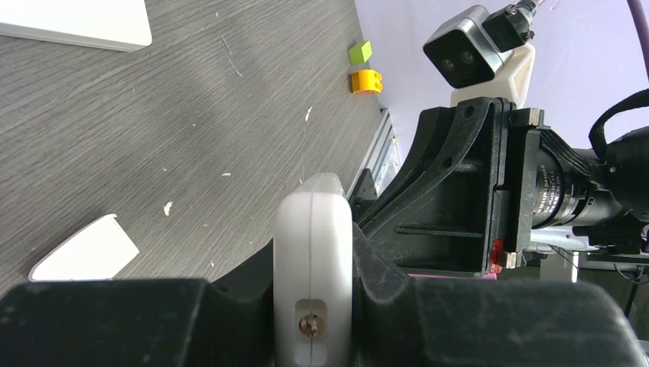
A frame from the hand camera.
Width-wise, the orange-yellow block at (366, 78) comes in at 4.7cm.
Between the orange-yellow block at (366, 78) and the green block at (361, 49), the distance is 4.9cm.
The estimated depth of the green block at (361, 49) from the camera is 54.0cm.
